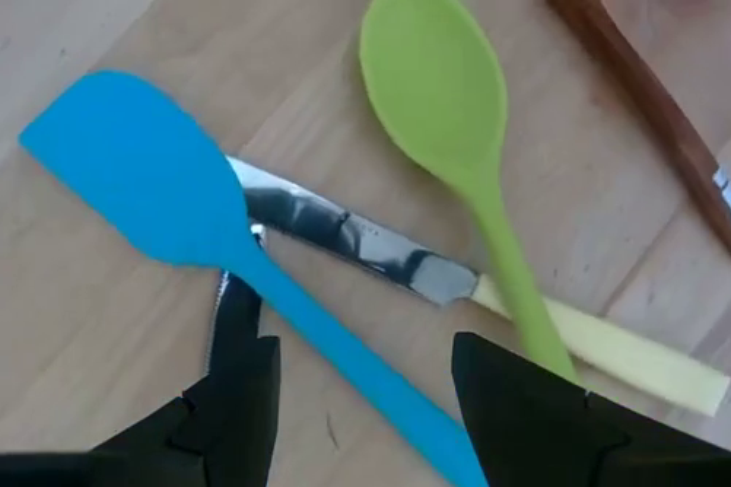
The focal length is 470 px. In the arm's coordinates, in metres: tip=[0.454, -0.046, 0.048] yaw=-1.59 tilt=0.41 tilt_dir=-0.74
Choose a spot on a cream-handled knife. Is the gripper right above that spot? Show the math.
Cream-handled knife: at (352, 247)
Where the gripper would land: (316, 321)
Error right in the image ≈ 0.013 m
Error up in the image ≈ 0.023 m
Image right, in the arm's axes = (cos(yaw), sin(yaw)) = (cos(-1.59), sin(-1.59)) = (-0.019, -1.000)
Image up, in the arm's axes = (-sin(yaw), cos(yaw)) = (1.000, -0.019)
Move = error right · image right + error up · image up = 0.013 · (-0.019, -1.000) + 0.023 · (1.000, -0.019) = (0.023, -0.013) m
Goal = tip + move = (0.454, -0.046) + (0.023, -0.013) = (0.477, -0.059) m
Distance to move = √(0.023² + (-0.013)²) = 0.026 m
Lined up (within 0.02 m)? 0.026 ≥ 0.02, so no
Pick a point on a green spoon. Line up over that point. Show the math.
Green spoon: at (432, 88)
Where the gripper would land: (316, 321)
Error right in the image ≈ 0.037 m
Error up in the image ≈ 0.073 m
Image right, in the arm's axes = (cos(yaw), sin(yaw)) = (cos(-1.59), sin(-1.59)) = (-0.019, -1.000)
Image up, in the arm's axes = (-sin(yaw), cos(yaw)) = (1.000, -0.019)
Move = error right · image right + error up · image up = 0.037 · (-0.019, -1.000) + 0.073 · (1.000, -0.019) = (0.072, -0.038) m
Goal = tip + move = (0.454, -0.046) + (0.072, -0.038) = (0.526, -0.084) m
Distance to move = √(0.072² + (-0.038)²) = 0.081 m
Lined up before moving (within 0.02 m)? 0.081 ≥ 0.02, so no
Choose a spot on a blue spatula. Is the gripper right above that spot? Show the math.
Blue spatula: at (156, 191)
Where the gripper would land: (316, 321)
Error right in the image ≈ -0.048 m
Error up in the image ≈ 0.040 m
Image right, in the arm's axes = (cos(yaw), sin(yaw)) = (cos(-1.59), sin(-1.59)) = (-0.019, -1.000)
Image up, in the arm's axes = (-sin(yaw), cos(yaw)) = (1.000, -0.019)
Move = error right · image right + error up · image up = -0.048 · (-0.019, -1.000) + 0.040 · (1.000, -0.019) = (0.041, 0.047) m
Goal = tip + move = (0.454, -0.046) + (0.041, 0.047) = (0.495, 0.001) m
Distance to move = √(0.041² + 0.047²) = 0.062 m
Lined up (within 0.02 m)? 0.062 ≥ 0.02, so no
